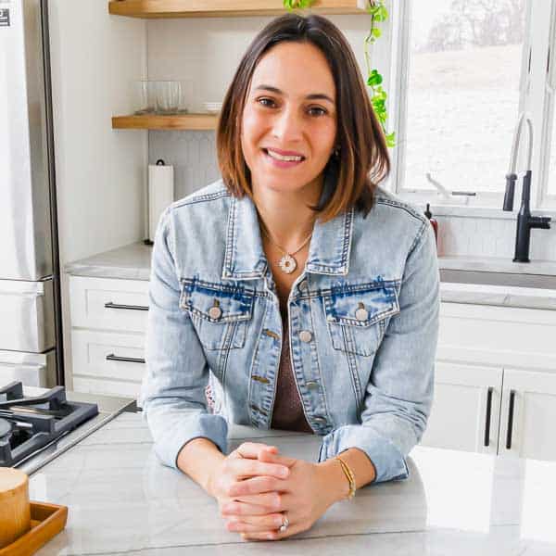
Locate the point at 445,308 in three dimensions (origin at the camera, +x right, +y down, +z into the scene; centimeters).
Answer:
(56, 10, 257)

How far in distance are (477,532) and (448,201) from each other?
7.73 ft

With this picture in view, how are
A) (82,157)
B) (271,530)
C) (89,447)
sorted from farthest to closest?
(82,157) > (89,447) > (271,530)

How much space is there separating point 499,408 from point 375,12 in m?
1.59

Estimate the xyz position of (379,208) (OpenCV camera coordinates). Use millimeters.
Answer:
(188, -128, 1429)

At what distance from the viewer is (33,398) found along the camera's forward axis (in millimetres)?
1400

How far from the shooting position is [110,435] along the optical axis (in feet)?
4.33

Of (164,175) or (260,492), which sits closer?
(260,492)

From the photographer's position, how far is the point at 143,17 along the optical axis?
3266 mm

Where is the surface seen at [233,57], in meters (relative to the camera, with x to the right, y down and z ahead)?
(-0.19, -0.95, 3.33)

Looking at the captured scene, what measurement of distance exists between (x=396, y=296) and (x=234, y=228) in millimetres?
321

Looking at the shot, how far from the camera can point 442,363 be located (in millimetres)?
2594

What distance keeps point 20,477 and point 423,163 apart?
2.64 metres

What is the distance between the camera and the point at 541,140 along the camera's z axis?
124 inches

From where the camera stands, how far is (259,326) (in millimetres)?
1400

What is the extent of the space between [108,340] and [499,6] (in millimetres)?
2037

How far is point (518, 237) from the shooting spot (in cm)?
303

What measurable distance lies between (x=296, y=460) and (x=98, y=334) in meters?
1.95

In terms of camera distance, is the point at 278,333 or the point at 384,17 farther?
the point at 384,17

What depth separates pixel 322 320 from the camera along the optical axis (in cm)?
138

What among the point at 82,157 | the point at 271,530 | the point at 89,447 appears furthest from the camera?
the point at 82,157

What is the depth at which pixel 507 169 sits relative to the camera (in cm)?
322

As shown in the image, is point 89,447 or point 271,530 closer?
point 271,530
